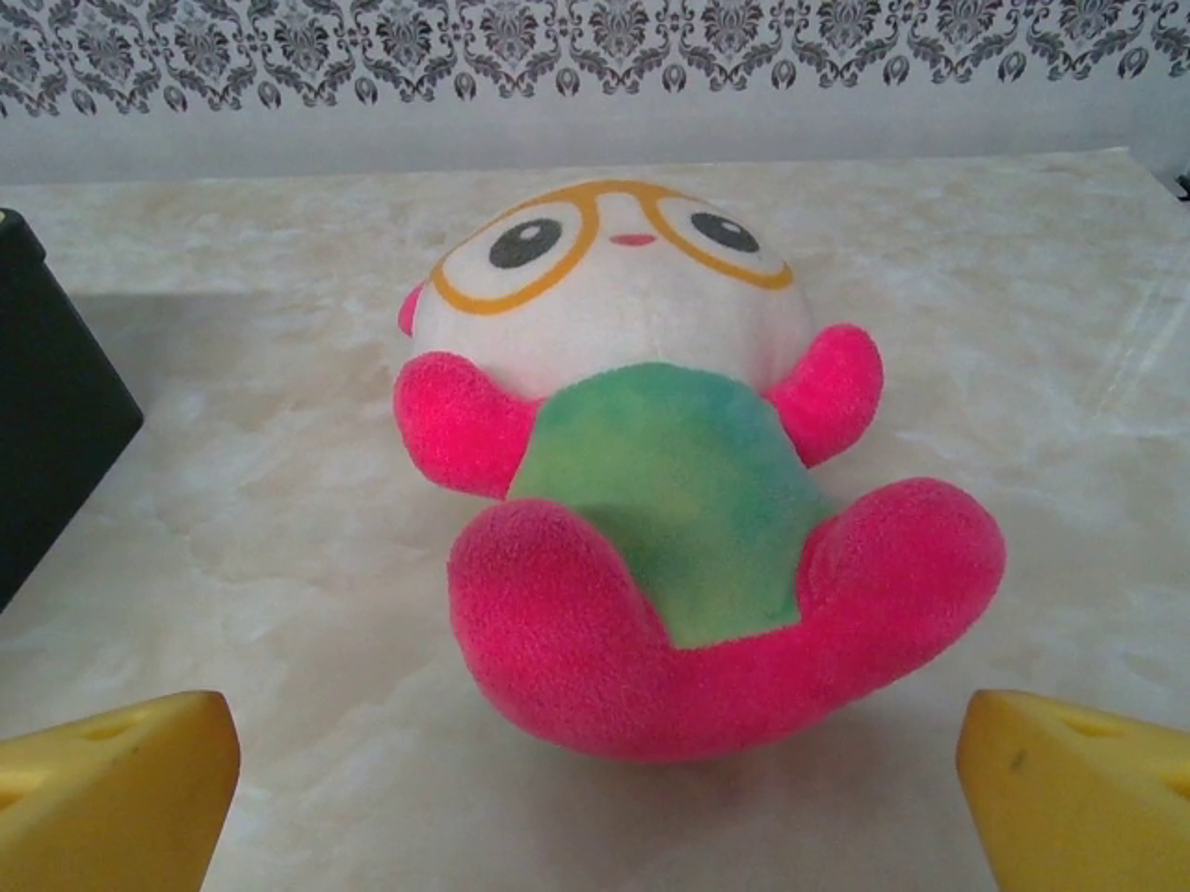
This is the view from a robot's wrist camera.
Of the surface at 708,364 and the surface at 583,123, the surface at 583,123 is lower.
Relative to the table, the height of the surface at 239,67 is 0.057 metres.
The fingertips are 0.089 metres off the table.
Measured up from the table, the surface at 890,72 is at 0.041 metres.
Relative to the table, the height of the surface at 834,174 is 0.000 metres.
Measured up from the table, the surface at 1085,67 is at 0.040 metres.
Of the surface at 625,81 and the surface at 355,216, the surface at 355,216 is lower.
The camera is 0.180 metres above the table.
